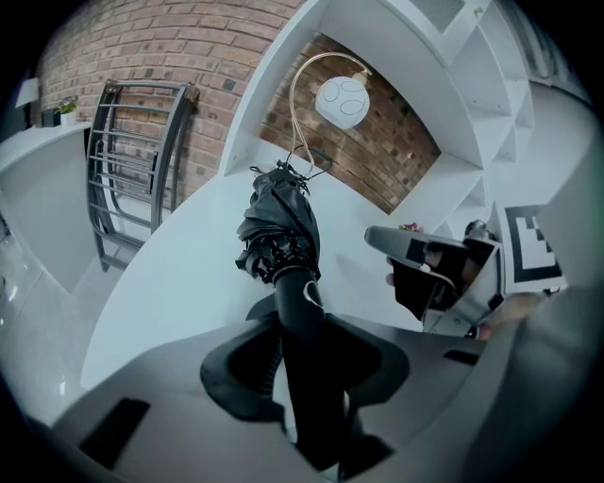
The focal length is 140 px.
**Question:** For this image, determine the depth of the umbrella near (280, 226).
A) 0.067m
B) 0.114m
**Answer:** B

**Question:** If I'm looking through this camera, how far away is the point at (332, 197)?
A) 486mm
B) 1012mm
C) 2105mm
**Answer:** A

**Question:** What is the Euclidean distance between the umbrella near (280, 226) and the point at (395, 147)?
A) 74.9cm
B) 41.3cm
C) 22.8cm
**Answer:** A

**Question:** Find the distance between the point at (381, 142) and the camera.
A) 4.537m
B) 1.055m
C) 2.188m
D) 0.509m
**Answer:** D

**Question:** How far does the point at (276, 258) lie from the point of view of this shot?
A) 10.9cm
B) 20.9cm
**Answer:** A

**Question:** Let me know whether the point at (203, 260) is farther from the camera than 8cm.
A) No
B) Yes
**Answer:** B

